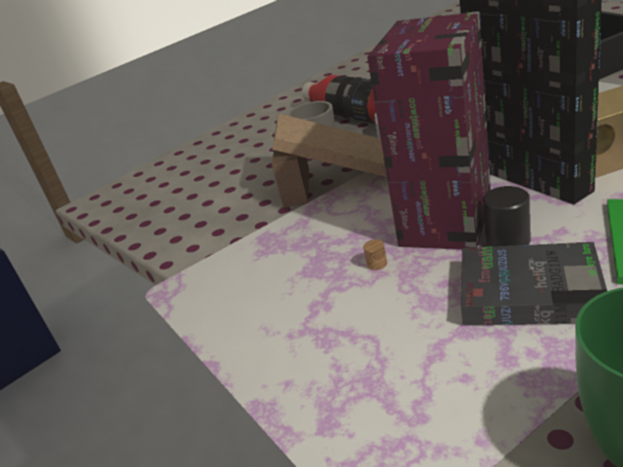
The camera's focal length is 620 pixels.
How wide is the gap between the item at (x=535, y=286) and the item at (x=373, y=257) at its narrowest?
7.4 centimeters.

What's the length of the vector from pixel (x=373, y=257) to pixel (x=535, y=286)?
15.5 centimeters.

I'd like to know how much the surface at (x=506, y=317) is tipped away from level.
90°.

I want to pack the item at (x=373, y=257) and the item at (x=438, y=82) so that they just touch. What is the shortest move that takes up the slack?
2.3 centimeters.

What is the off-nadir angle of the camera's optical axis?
58°.

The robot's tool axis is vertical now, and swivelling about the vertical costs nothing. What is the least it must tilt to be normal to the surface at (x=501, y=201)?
0°.

